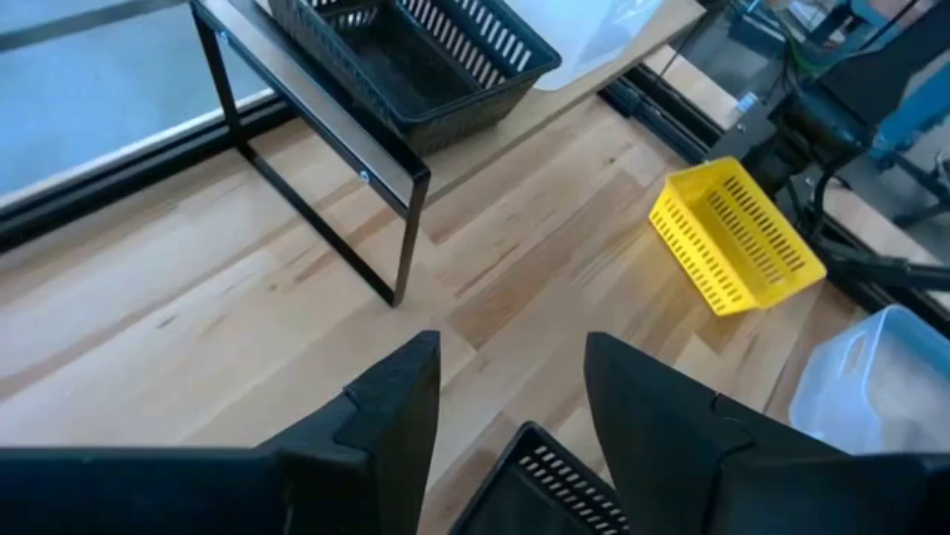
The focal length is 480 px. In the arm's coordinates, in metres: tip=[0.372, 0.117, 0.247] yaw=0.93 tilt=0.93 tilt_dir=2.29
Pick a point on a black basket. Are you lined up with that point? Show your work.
Black basket: pixel (437, 60)
Going straight down, the gripper lands at: (390, 494)
Gap right in the image ~ -0.012 m (measured in the arm's xy plane; from this camera angle, the point appears right of the landing spot)
Gap up in the image ~ 0.245 m
Image right, in the arm's axes = (cos(yaw), sin(yaw)) = (cos(0.93), sin(0.93)) = (0.598, 0.802)
Image up, in the arm's axes = (-sin(yaw), cos(yaw)) = (-0.802, 0.598)
Move = gap right * image right + gap up * image up = -0.012 * (0.598, 0.802) + 0.245 * (-0.802, 0.598) = (-0.204, 0.137) m
New position = tip + move = (0.372, 0.117) + (-0.204, 0.137) = (0.168, 0.254) m
Distance to move = sqrt((-0.204)**2 + 0.137**2) = 0.246 m
Lined up (within 0.02 m)? 0.246 >= 0.02, so no
